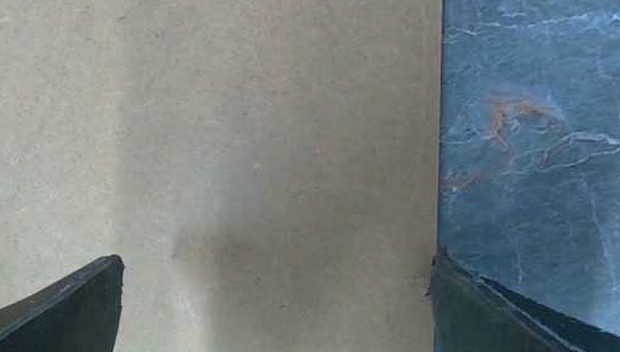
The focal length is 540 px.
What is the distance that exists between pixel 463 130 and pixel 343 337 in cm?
6.9

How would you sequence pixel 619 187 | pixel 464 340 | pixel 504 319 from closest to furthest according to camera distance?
pixel 504 319 → pixel 464 340 → pixel 619 187

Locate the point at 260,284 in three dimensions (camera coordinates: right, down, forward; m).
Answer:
(-0.015, 0.034, 0.164)

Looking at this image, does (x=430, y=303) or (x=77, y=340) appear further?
(x=430, y=303)

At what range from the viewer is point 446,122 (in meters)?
0.151

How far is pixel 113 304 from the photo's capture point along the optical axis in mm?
136

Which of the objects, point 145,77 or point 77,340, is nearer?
point 77,340

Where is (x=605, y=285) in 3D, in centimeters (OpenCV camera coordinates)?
(7.9, 2.9, 14.5)

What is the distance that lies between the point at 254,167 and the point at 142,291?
0.056 m

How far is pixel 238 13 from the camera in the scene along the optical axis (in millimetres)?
161

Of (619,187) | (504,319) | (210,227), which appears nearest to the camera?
(504,319)

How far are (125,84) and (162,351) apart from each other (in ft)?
0.287

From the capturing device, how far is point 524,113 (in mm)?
148

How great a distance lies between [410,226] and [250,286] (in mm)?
52

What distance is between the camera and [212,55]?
0.536ft

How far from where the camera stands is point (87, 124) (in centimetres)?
17.2

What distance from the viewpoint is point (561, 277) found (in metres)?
0.147

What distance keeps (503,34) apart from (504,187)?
0.135 ft

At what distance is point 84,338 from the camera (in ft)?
0.375

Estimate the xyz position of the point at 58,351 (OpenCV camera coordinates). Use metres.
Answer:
(-0.050, 0.035, 0.101)

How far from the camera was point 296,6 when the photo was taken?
0.518ft

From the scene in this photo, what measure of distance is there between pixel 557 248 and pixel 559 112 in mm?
36

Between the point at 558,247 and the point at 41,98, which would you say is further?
the point at 41,98
